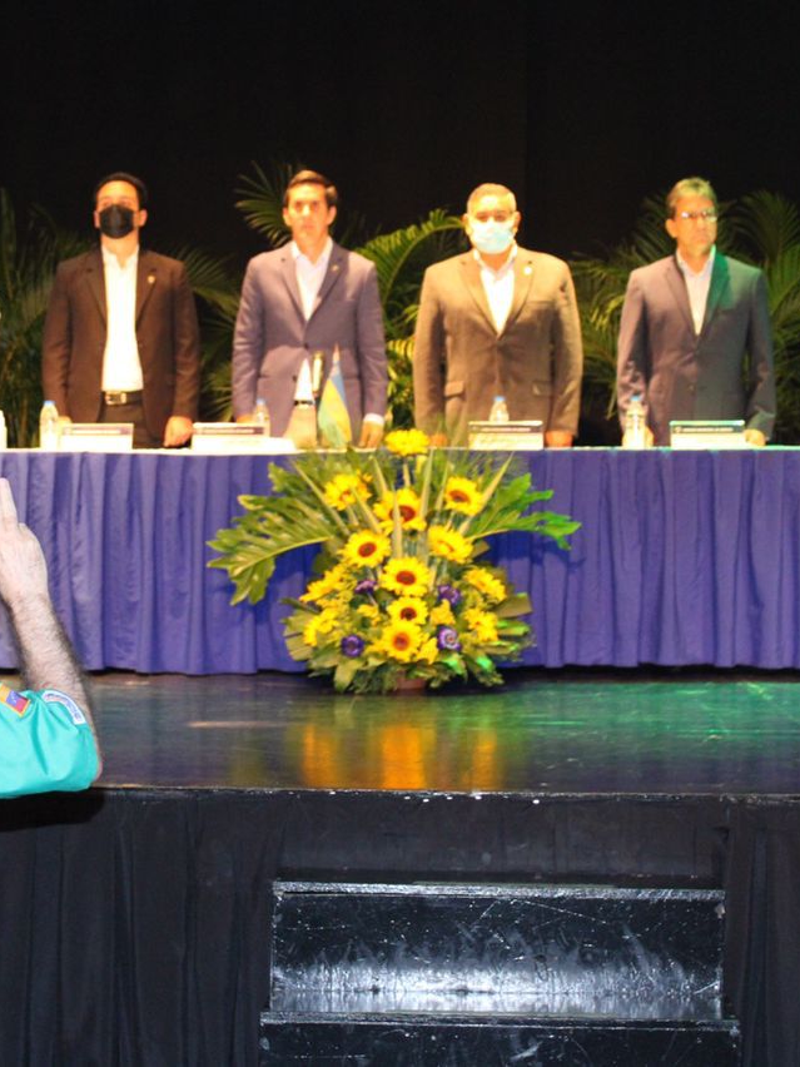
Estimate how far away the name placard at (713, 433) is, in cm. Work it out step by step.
Edges: (669, 435), (745, 435)
Real size ~ 20.9 cm
Size in the image = 745 - 669 = 76 px
Focal length ~ 1680 px
Depth = focal length * real size / size in the image = 1680 * 20.9 / 76 = 462.0 cm
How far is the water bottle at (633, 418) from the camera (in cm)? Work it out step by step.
Edges: (634, 393), (635, 449)
Real size ~ 16.0 cm
Size in the image = sqrt((635 - 634)**2 + (449 - 393)**2) = 56 px
Depth = focal length * real size / size in the image = 1680 * 16.0 / 56 = 480.0 cm
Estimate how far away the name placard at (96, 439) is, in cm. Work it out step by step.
Edges: (58, 437), (133, 437)
Real size ~ 21.2 cm
Size in the image = 133 - 58 = 75 px
Depth = focal length * real size / size in the image = 1680 * 21.2 / 75 = 474.9 cm
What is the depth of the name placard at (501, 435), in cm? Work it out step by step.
Edges: (467, 435), (543, 436)
Real size ~ 20.9 cm
Size in the image = sqrt((543 - 467)**2 + (436 - 435)**2) = 76 px
Depth = focal length * real size / size in the image = 1680 * 20.9 / 76 = 462.0 cm
